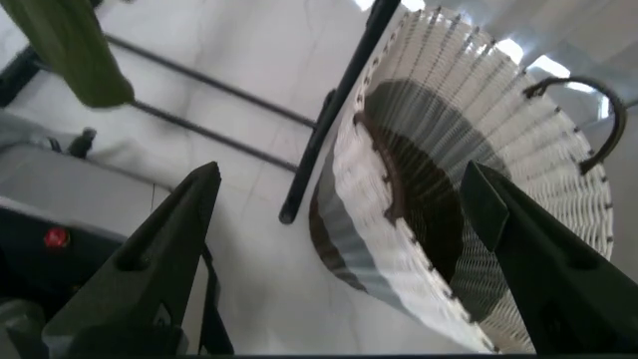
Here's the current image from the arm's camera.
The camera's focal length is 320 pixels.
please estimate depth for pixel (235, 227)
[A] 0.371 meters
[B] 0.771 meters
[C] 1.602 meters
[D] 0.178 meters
B
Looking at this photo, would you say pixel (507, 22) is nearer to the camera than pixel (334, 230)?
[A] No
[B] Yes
A
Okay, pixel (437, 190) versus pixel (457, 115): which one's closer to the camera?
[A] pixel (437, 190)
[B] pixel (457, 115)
B
